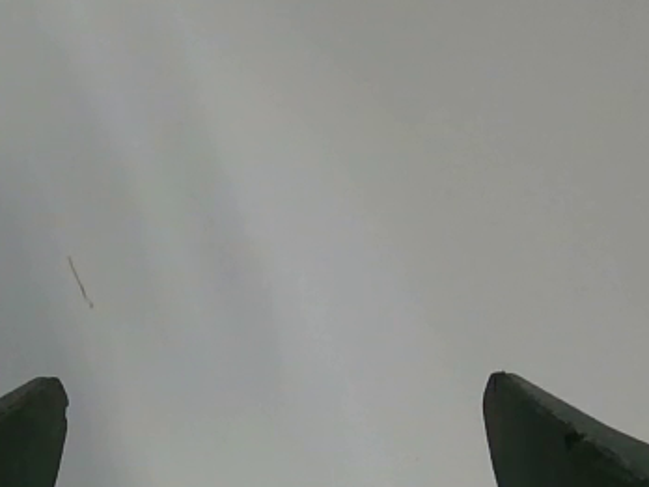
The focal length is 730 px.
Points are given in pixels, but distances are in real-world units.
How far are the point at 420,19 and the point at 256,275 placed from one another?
0.482ft

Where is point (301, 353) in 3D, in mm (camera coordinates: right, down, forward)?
(-11, 52, 341)

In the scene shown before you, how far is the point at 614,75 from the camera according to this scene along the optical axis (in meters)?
0.381

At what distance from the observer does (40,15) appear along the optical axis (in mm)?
331

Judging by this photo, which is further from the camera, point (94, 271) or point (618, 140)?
point (618, 140)

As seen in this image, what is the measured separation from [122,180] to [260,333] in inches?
3.73

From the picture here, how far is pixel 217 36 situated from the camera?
34.6 cm

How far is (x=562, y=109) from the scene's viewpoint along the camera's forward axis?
37.4 cm

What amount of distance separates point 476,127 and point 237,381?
0.552ft

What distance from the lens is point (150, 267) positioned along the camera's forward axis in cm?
33.1

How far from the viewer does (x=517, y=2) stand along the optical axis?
37.4 centimetres

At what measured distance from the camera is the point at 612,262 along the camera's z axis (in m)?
0.374

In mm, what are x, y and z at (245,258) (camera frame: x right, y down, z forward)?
(-37, 7, 339)

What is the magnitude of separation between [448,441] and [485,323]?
0.197 ft

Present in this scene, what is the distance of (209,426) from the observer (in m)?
0.331

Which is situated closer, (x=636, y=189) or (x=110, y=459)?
(x=110, y=459)

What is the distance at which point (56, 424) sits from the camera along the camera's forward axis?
140mm

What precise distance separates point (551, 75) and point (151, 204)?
8.08 inches

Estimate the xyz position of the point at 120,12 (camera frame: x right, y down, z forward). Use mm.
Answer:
(-94, -105, 338)

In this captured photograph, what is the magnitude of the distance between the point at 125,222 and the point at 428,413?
16.9 cm

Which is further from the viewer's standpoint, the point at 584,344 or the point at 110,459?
the point at 584,344
